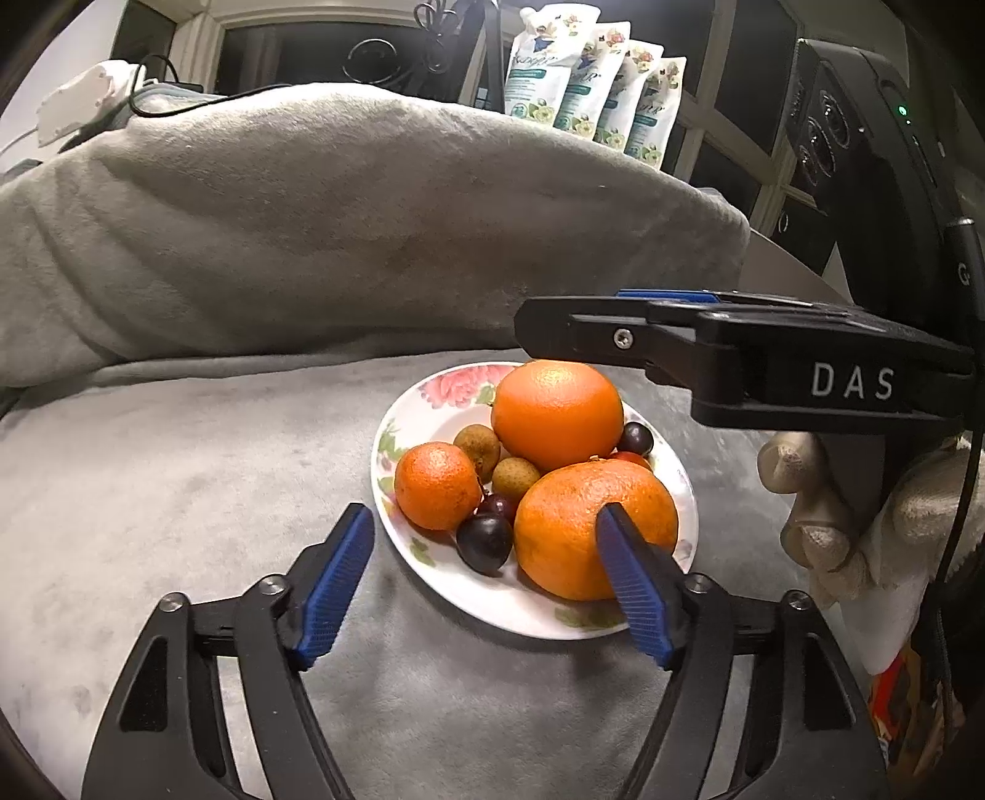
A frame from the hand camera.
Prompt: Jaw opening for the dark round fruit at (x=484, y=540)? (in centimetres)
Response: Looks like 2.4 centimetres.

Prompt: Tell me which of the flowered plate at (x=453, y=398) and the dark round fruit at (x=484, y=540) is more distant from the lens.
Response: That would be the flowered plate.

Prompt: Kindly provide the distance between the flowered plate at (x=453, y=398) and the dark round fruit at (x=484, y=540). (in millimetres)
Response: 104 millimetres or so.

